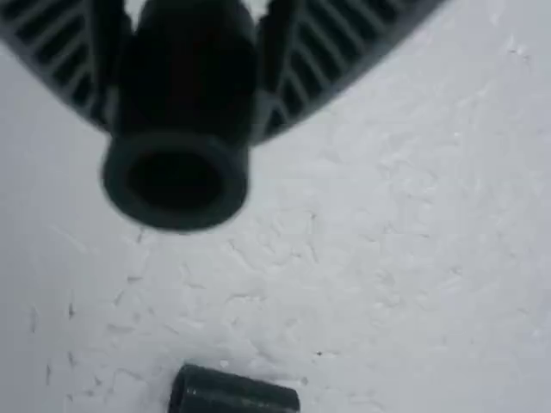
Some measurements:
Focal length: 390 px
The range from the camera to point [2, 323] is 26.9 cm.
